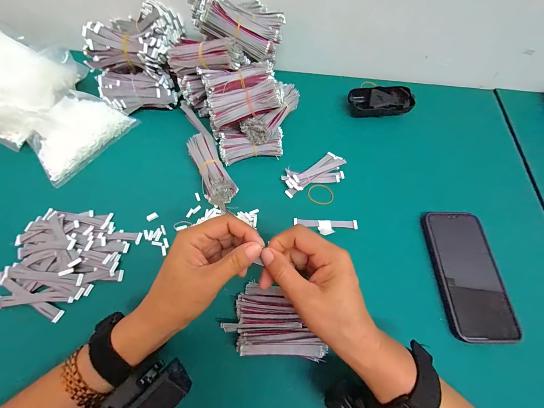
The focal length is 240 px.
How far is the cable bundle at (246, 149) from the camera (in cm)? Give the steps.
Edges: (218, 149), (282, 144)
Physical size ≈ 9.7 cm
Size in the image = √((282 − 218)² + (149 − 144)²) = 64 px
Depth = focal length × physical size / size in the image = 240 × 9.7 / 64 = 36.4 cm
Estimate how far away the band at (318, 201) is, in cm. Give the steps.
Edges: (306, 195), (334, 195)
Physical size ≈ 4.1 cm
Size in the image = 334 − 306 = 28 px
Depth = focal length × physical size / size in the image = 240 × 4.1 / 28 = 35.1 cm
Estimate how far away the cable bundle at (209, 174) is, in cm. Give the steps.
Edges: (191, 136), (227, 203)
Physical size ≈ 11.0 cm
Size in the image = √((227 − 191)² + (203 − 136)²) = 76 px
Depth = focal length × physical size / size in the image = 240 × 11.0 / 76 = 34.7 cm
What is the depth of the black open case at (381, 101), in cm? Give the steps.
Edges: (347, 102), (415, 100)
Physical size ≈ 12.1 cm
Size in the image = √((415 − 347)² + (102 − 100)²) = 68 px
Depth = focal length × physical size / size in the image = 240 × 12.1 / 68 = 42.7 cm
